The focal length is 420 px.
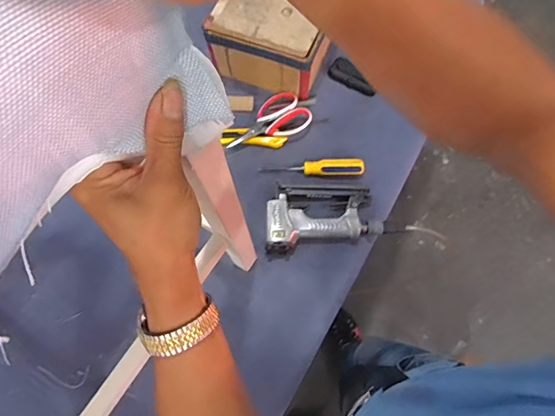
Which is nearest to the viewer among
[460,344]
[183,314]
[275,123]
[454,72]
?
[454,72]

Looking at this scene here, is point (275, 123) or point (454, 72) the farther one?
point (275, 123)

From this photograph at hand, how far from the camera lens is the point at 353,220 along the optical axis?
0.753 metres

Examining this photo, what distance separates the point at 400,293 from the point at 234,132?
0.917m

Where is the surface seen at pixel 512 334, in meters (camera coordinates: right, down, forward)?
(0.818, 0.439, 1.435)

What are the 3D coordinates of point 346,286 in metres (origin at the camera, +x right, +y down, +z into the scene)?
(0.129, 0.147, 0.779)

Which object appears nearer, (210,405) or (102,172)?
(102,172)

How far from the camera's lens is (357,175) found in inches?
31.29

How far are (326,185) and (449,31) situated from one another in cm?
55.3

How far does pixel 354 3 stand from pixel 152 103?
125 millimetres

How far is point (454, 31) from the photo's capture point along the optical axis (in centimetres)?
23.5

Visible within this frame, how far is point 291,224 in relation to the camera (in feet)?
2.438

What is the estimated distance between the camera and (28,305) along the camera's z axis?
0.698 metres

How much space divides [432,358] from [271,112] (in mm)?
542

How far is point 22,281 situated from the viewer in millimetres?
689

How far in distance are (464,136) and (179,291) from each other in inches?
8.85

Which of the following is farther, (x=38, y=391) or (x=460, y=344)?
(x=460, y=344)

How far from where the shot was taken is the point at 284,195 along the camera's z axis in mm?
758

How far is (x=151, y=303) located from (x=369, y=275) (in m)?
1.330

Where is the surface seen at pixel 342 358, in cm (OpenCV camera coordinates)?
(21.5, 49.3, 136.3)

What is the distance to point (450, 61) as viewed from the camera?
24.6 cm

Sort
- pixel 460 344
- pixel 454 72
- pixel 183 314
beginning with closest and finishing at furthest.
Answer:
pixel 454 72
pixel 183 314
pixel 460 344

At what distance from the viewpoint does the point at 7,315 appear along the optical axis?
0.674 meters
